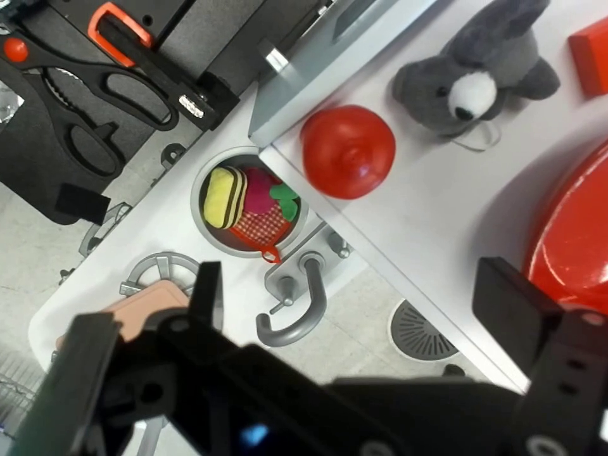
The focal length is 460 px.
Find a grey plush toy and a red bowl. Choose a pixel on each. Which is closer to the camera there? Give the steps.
Grey plush toy: pixel (452, 87), depth ≈ 18.6 cm
Red bowl: pixel (598, 265), depth ≈ 25.1 cm
Depths: 18.6 < 25.1
Closer to the camera: grey plush toy
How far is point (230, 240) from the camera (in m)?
0.667
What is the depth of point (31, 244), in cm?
118.5
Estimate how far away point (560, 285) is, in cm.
25.2
